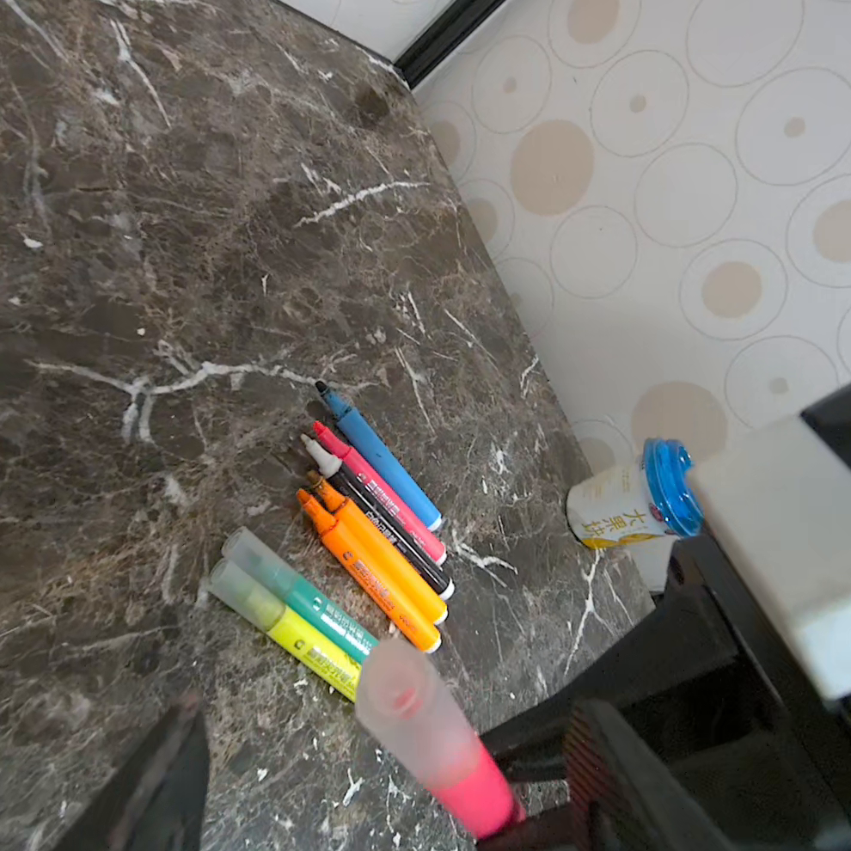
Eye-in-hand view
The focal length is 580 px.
The translucent pen cap near (409, 712) appears at a camera distance of 4.3in.
